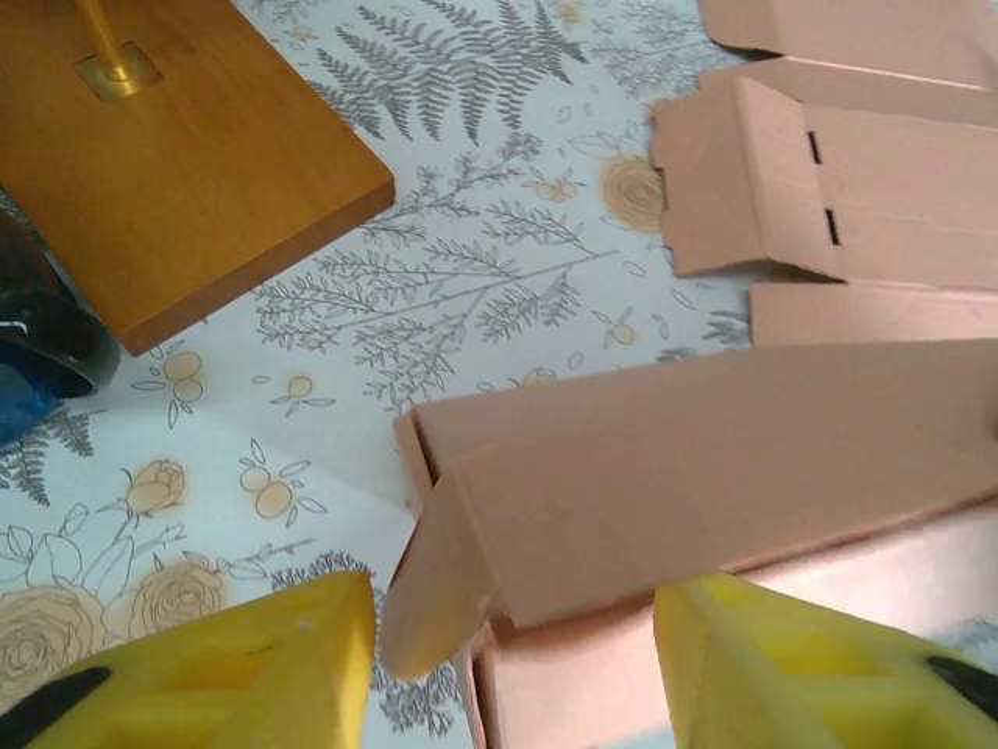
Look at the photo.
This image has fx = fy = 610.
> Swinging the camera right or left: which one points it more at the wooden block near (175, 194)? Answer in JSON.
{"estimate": "left"}
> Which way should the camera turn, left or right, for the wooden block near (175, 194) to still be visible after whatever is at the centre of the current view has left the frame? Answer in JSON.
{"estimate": "left"}
